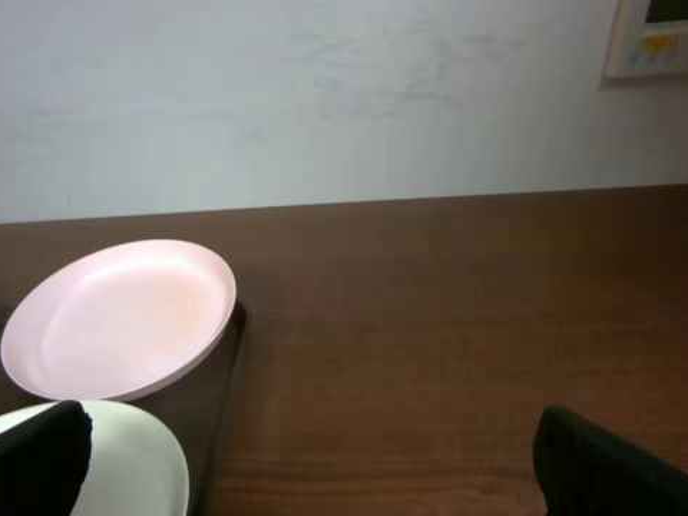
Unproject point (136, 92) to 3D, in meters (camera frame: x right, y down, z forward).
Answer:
(-0.251, -0.200, 0.542)

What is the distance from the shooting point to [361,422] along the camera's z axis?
0.308 m

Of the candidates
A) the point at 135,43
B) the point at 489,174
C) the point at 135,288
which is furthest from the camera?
the point at 489,174

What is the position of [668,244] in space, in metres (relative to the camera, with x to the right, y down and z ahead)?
(0.335, -0.014, 0.504)

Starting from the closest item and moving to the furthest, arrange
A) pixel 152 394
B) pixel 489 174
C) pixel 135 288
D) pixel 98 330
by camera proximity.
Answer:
1. pixel 152 394
2. pixel 98 330
3. pixel 135 288
4. pixel 489 174

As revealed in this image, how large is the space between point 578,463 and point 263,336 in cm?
32.5

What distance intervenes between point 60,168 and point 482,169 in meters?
0.551

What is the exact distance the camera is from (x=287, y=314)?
1.349 ft

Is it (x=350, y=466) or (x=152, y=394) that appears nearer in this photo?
(x=350, y=466)

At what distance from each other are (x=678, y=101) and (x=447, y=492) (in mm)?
574

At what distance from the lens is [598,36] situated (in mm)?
548

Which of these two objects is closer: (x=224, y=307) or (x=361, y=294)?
(x=224, y=307)

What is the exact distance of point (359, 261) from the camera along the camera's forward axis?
489 millimetres

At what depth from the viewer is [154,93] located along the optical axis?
1.785ft

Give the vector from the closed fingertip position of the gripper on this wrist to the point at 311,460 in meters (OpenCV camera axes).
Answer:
(-0.013, 0.089, 0.187)

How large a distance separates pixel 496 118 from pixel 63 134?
0.542 metres

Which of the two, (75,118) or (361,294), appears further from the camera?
(75,118)

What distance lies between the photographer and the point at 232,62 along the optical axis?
534 millimetres

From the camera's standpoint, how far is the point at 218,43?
522 millimetres

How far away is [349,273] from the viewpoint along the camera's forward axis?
1.541ft

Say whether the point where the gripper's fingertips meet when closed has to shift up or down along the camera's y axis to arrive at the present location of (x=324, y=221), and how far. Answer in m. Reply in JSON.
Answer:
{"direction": "up", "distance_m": 0.080}

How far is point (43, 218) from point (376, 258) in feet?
1.535

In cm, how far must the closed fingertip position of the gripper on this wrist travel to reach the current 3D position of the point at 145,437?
22.7

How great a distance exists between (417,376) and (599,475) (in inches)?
10.67

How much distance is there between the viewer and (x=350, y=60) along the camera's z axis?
543mm

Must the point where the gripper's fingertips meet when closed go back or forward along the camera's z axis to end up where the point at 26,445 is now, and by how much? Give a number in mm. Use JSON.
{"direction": "back", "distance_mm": 23}

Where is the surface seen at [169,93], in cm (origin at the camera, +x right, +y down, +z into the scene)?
(-21.1, -19.8, 54.5)
